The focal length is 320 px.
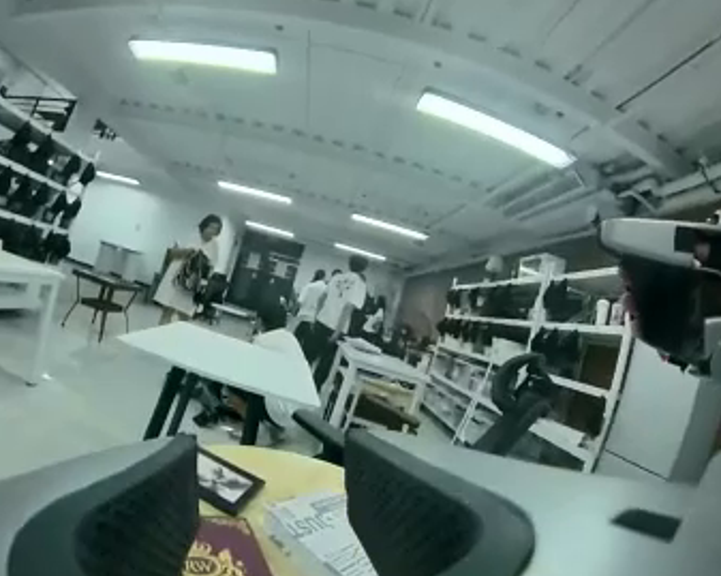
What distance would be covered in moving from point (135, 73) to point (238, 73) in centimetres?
127.6

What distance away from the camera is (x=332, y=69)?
2.361 metres

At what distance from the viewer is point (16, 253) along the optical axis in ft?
5.990

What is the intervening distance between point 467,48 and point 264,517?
2448 mm

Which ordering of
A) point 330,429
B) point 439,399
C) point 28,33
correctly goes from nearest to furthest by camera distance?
point 330,429
point 28,33
point 439,399

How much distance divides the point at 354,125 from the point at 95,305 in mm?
3282

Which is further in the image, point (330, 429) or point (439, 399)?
point (439, 399)

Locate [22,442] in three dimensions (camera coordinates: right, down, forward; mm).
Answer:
(-1456, 739, 868)

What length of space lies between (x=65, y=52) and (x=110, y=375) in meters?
3.410

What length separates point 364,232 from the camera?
5.085 metres

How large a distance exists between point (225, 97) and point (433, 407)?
4.501m

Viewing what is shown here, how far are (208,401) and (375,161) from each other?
311.5 centimetres

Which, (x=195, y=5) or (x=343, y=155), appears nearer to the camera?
(x=195, y=5)

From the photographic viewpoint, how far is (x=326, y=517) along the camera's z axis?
423 mm

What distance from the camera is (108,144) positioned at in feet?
12.264

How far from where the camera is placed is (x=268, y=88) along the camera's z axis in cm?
273.2

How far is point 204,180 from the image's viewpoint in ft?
13.706

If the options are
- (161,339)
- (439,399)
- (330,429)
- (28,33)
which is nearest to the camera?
(330,429)

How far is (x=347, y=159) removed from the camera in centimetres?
370.0

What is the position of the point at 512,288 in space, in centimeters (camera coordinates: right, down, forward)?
(168.7, 0.3, 364.3)

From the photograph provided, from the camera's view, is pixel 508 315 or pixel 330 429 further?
pixel 508 315

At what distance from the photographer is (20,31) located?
140.8 cm

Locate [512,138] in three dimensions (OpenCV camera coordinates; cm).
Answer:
(111.5, -103.3, 221.0)
